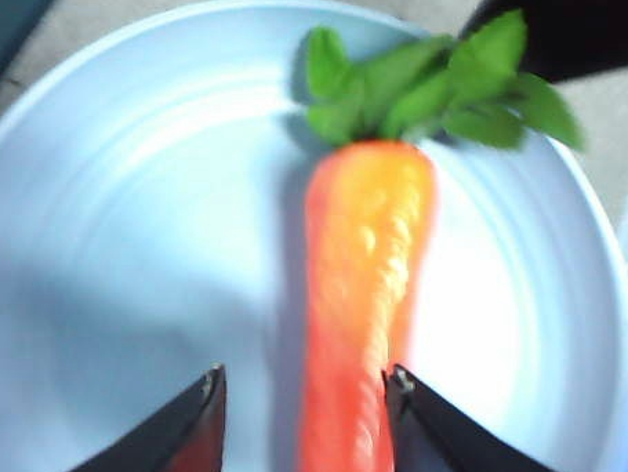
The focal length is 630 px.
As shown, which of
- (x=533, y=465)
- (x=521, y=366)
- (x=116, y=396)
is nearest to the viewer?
(x=533, y=465)

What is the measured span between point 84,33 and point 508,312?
8.15 inches

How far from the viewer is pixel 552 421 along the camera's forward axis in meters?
0.232

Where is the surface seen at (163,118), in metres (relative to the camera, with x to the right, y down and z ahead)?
(-0.058, -0.046, 0.244)

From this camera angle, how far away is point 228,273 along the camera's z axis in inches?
8.93

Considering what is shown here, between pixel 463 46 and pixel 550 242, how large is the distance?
3.43 inches

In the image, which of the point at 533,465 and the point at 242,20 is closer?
the point at 533,465

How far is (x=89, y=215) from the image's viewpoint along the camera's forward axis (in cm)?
22.3

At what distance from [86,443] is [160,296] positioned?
0.176 ft

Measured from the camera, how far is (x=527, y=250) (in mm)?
252

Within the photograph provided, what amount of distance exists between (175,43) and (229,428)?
5.62 inches

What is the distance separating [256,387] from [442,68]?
135 mm

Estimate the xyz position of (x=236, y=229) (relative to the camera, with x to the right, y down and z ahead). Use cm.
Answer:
(-2.9, -0.2, 23.1)

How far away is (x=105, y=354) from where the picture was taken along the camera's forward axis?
0.210 m

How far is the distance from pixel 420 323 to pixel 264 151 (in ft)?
0.297

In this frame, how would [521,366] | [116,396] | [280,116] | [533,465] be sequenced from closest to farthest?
1. [533,465]
2. [116,396]
3. [521,366]
4. [280,116]

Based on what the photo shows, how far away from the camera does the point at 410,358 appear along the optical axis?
0.228 metres

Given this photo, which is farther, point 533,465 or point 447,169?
point 447,169

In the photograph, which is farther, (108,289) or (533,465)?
(108,289)

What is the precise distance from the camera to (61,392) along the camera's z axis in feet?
0.667

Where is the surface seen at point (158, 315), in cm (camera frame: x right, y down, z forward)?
(-5.4, 2.8, 21.8)

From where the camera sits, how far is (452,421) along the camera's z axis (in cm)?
10.2

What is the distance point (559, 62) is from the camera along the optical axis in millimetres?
212
